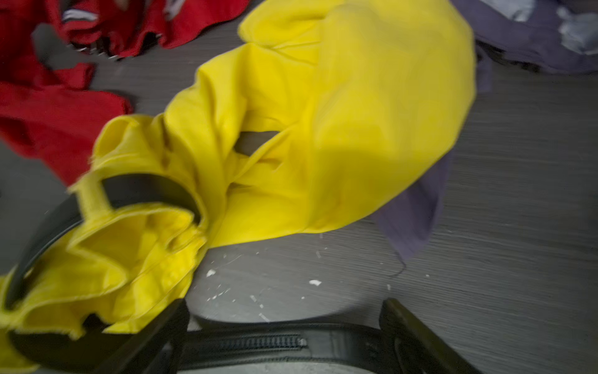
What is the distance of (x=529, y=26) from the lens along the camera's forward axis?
0.22 metres

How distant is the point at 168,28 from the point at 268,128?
23.7cm

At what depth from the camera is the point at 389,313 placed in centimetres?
9.0

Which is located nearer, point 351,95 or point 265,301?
point 351,95

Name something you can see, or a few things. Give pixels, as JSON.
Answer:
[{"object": "trousers", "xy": [356, 113]}]

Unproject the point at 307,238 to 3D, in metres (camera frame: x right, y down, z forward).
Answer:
(0.024, 0.058, 0.261)

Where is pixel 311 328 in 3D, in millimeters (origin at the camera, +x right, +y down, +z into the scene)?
(25, 146, 234)

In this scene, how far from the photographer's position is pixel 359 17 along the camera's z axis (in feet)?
0.61

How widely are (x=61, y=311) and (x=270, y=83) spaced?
28.8 cm

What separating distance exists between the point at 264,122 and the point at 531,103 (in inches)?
12.51

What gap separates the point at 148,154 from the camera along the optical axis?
183 millimetres

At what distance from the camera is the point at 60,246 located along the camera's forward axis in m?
0.15

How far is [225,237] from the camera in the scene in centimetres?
26.8

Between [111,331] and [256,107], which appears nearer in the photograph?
[111,331]

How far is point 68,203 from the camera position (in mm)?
149

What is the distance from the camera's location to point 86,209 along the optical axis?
13.7 centimetres

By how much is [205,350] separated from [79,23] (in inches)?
16.70

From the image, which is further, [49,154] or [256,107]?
[49,154]
